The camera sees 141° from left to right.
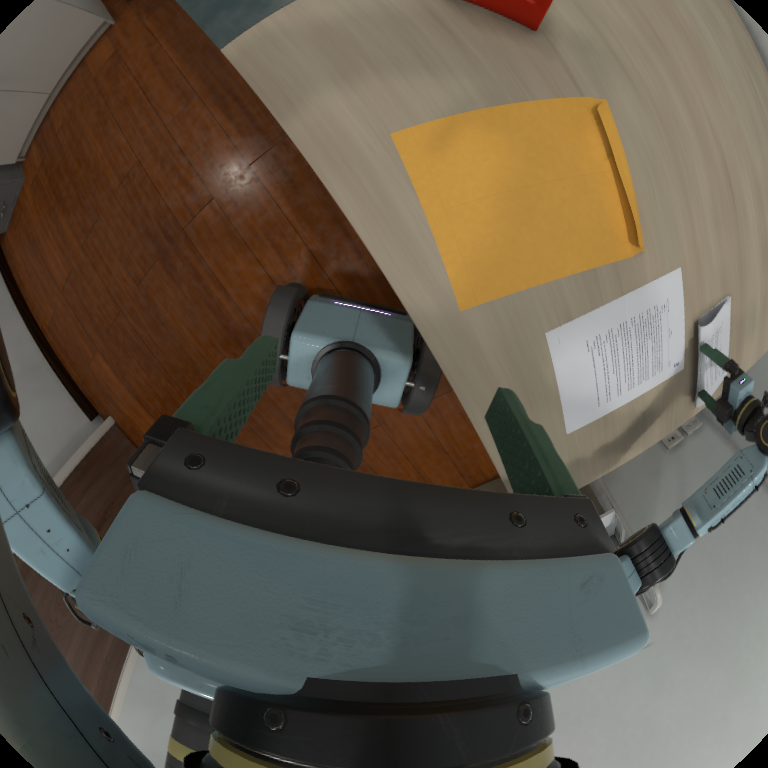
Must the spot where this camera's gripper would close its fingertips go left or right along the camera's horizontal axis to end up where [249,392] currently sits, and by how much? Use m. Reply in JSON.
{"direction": "left", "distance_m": 0.054}

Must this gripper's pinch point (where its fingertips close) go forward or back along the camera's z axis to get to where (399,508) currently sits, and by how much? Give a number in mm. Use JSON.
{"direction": "back", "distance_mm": 93}

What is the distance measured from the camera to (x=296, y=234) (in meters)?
1.01

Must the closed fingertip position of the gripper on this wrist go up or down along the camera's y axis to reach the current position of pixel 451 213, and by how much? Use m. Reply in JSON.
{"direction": "up", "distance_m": 0.200}

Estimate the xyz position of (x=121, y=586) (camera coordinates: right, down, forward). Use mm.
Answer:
(-39, 30, 28)

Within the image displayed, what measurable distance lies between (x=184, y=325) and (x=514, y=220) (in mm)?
1354

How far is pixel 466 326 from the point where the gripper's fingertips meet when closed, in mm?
280

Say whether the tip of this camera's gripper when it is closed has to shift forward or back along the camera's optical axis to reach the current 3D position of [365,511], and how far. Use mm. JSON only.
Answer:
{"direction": "back", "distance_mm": 96}

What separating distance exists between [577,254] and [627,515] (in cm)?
128.4

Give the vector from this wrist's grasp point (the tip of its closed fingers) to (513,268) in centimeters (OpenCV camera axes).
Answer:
(16.3, -14.5, 20.5)

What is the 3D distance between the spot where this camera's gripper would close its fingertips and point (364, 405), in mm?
513

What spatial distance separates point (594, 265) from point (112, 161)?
5.833 feet

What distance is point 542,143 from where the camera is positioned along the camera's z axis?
27.1 centimetres

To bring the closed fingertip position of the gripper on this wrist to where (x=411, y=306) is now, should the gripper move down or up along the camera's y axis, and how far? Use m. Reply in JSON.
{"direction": "up", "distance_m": 0.096}

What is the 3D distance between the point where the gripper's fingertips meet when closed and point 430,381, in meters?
0.75

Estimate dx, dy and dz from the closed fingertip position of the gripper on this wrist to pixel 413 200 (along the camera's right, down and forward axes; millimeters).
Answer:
(32, -212, 170)

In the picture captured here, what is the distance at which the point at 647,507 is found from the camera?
952 millimetres

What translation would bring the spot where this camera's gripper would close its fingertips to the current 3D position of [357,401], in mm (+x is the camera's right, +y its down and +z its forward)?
(-57, 38, 492)

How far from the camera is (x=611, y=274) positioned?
0.35m

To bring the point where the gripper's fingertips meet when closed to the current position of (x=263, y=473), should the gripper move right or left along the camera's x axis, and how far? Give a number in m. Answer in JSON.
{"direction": "left", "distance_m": 0.026}
